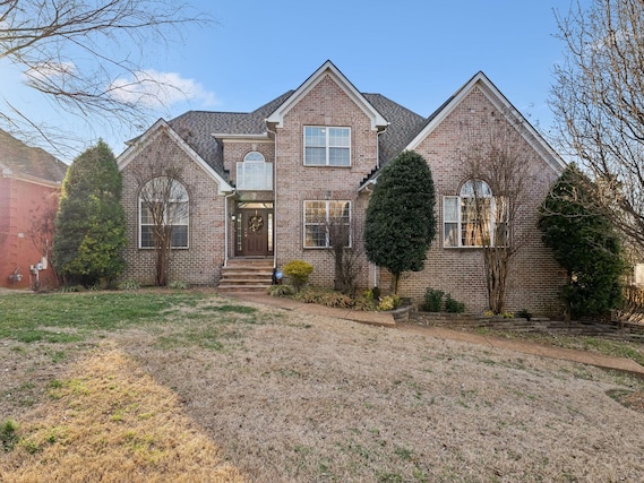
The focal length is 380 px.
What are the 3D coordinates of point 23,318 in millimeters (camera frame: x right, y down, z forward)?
(-5238, 1350, 6800)

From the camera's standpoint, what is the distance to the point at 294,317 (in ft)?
27.7

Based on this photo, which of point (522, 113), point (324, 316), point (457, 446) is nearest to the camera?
point (457, 446)

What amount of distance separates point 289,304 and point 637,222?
7.41 m

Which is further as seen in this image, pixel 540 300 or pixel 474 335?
pixel 540 300

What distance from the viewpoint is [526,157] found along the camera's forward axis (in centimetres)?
1206

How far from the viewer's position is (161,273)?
42.0ft

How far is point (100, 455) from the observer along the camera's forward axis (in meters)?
2.87

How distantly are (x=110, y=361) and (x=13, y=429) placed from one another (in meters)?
1.59

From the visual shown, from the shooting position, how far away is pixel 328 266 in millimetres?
13163

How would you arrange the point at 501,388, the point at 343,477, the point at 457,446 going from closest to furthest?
the point at 343,477 < the point at 457,446 < the point at 501,388

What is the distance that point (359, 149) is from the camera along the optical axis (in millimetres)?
13338

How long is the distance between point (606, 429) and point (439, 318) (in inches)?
279

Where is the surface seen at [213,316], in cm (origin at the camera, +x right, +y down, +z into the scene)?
(-226, 156, 795)

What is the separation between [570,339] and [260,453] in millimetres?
10304

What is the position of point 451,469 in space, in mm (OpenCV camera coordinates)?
(1031, 1820, 2972)

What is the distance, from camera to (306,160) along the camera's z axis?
43.7 feet

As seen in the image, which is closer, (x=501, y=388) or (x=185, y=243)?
(x=501, y=388)

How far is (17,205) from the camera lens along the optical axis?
15.4 metres

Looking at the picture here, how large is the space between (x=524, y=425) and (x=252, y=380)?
3029 mm

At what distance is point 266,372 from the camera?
190 inches

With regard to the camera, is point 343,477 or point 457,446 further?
point 457,446

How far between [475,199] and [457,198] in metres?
0.77
